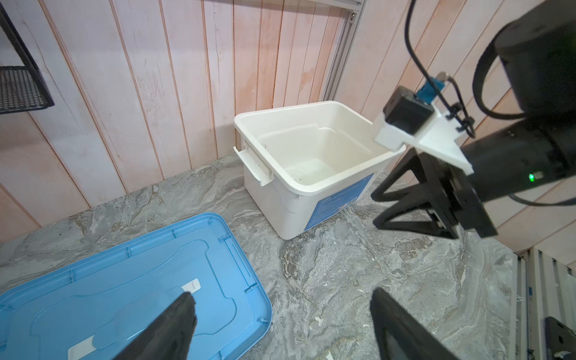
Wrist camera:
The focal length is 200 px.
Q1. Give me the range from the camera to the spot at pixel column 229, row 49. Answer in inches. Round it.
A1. I'd say 18 in.

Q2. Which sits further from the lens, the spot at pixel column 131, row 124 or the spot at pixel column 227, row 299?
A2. That's the spot at pixel column 131, row 124.

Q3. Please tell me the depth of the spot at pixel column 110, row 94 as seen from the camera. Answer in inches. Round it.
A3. Around 14 in.

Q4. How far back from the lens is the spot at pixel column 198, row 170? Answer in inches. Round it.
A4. Around 21 in.

